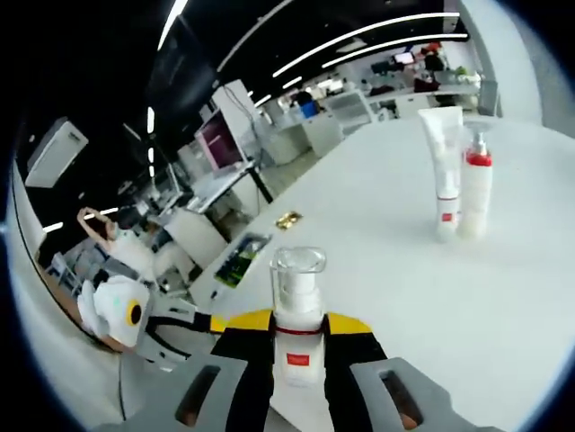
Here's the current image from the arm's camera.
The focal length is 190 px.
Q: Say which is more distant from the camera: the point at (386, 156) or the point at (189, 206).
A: point at (189, 206)
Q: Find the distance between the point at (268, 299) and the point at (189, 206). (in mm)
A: 533
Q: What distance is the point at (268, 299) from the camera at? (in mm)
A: 309
